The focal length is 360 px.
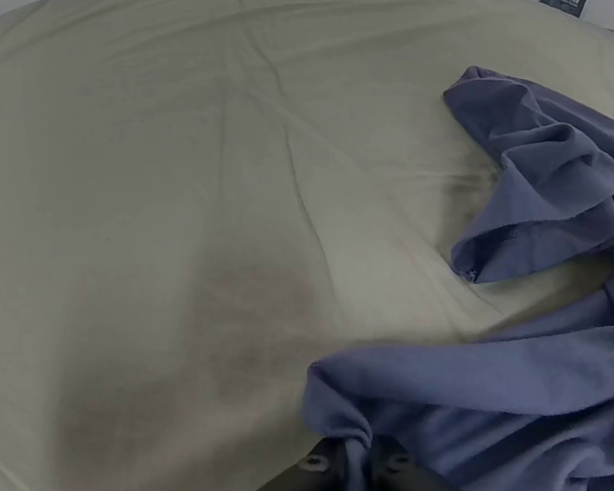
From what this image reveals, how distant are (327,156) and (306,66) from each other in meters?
0.100

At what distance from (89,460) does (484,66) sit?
367 millimetres

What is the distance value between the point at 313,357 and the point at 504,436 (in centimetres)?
8.1

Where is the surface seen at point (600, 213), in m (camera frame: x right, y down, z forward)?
(0.144, -0.020, 0.136)

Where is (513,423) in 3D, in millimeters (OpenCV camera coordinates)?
(79, 68, 109)

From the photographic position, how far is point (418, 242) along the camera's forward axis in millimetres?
150

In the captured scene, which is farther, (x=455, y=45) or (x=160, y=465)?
(x=455, y=45)

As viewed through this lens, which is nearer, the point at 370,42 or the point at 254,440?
the point at 254,440

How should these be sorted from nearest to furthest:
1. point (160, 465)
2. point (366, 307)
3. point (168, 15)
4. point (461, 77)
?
point (160, 465)
point (366, 307)
point (461, 77)
point (168, 15)

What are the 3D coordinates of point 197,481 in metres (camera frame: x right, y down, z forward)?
(-0.038, 0.073, 0.094)

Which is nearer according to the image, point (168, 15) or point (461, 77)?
point (461, 77)

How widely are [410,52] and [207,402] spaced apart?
28.7 cm

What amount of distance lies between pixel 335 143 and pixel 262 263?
0.080m

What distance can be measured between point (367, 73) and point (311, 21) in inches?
4.45

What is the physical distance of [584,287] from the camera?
144 mm

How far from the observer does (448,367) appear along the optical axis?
11.1 centimetres

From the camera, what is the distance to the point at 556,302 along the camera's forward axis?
0.466 ft

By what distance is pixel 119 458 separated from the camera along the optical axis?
0.312 ft

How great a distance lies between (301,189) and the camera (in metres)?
0.161

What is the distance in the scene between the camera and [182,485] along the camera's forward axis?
92 millimetres

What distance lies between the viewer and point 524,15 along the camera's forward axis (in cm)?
45.0

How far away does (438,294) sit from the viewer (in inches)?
5.42

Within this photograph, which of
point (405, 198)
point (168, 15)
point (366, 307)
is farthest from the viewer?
point (168, 15)
